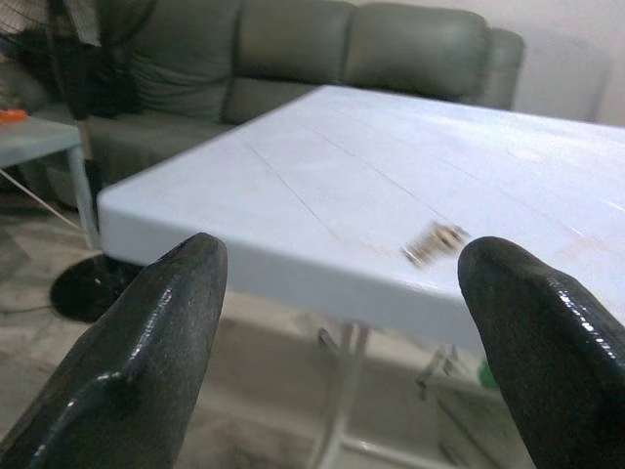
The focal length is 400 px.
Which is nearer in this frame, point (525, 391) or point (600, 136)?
point (525, 391)

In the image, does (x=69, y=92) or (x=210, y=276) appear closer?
(x=210, y=276)

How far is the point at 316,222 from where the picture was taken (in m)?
0.29

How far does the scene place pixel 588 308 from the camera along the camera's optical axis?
0.215 ft

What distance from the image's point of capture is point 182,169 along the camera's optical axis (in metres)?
0.35

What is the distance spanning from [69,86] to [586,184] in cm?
106.9

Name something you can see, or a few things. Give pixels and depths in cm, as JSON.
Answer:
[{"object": "keys", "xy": [436, 238], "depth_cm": 29.0}]

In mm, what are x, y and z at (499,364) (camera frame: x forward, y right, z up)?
(85, 40, -28)

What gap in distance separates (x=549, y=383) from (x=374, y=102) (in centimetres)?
76.5

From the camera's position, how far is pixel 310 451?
84.8cm

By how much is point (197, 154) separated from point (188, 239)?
31.7 cm

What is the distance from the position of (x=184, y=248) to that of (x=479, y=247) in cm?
6.9

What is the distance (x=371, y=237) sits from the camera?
0.926ft

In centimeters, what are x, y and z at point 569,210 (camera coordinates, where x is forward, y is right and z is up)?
(36.9, 24.0, 2.1)

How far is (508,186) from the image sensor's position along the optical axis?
41.5 centimetres

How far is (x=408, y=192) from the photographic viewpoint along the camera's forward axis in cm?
36.6

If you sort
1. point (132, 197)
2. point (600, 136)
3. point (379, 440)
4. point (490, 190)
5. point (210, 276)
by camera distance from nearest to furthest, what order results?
point (210, 276) → point (132, 197) → point (490, 190) → point (600, 136) → point (379, 440)

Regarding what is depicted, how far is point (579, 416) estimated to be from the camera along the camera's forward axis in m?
0.06
